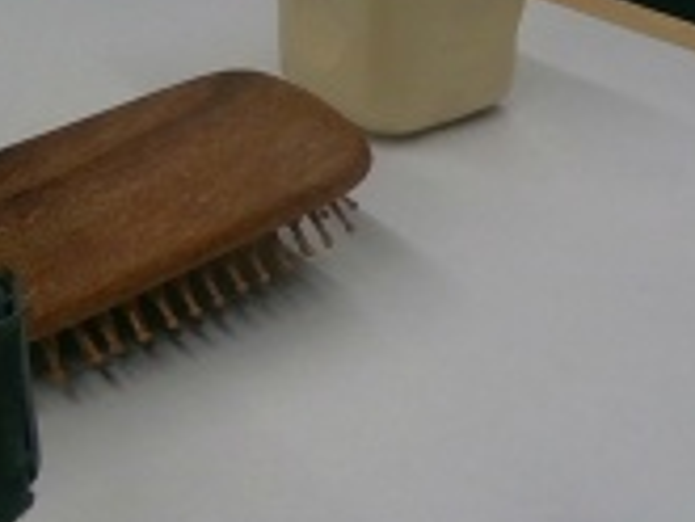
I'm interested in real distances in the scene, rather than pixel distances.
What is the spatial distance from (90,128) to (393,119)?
131mm

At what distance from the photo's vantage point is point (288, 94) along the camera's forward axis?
0.274 meters

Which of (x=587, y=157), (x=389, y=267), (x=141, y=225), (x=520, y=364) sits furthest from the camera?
(x=587, y=157)

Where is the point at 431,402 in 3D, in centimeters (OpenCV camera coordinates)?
(2.2, 3.7, 24.1)

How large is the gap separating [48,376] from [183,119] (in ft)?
0.260

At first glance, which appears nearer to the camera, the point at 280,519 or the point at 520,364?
the point at 280,519

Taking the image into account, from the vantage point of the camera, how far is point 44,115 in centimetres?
37.6

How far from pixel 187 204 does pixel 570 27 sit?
0.325 meters

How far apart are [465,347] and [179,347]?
0.080 m

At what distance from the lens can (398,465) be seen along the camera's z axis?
22.2 cm

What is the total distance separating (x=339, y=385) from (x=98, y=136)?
96 mm

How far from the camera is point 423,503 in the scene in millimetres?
212

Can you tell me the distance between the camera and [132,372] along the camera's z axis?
0.248m

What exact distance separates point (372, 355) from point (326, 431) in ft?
0.104

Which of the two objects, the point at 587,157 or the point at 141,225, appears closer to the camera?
the point at 141,225

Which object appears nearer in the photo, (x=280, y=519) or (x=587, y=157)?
(x=280, y=519)

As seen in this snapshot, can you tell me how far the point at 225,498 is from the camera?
0.697 ft

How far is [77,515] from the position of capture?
8.19 inches

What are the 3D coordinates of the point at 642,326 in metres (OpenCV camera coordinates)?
(0.088, 0.019, 0.269)

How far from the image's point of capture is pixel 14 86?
15.69 inches

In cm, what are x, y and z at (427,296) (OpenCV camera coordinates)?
(2.5, 1.1, 28.1)

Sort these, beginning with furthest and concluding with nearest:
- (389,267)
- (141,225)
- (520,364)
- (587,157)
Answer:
1. (587,157)
2. (389,267)
3. (520,364)
4. (141,225)

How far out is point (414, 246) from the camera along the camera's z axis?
30.3 cm
